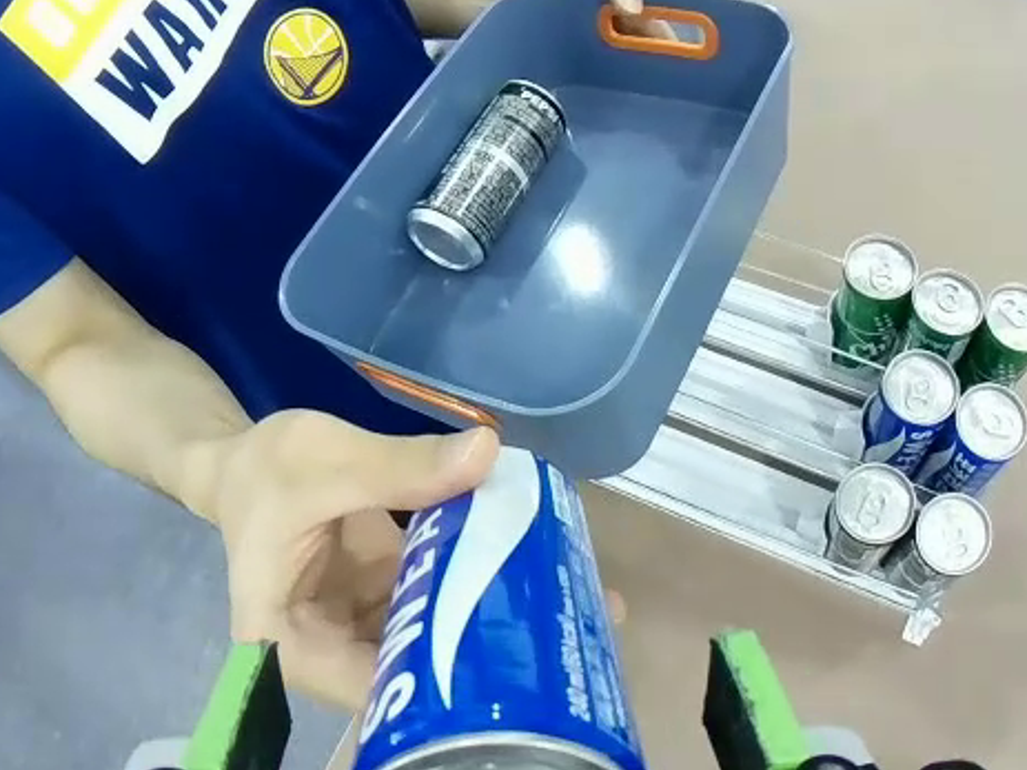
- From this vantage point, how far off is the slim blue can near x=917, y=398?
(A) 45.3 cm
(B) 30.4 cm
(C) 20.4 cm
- A
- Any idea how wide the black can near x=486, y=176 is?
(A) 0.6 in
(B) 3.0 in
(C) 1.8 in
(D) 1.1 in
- C
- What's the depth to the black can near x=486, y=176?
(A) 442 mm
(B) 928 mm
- A
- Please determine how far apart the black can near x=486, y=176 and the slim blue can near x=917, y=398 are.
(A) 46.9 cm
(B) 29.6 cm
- B
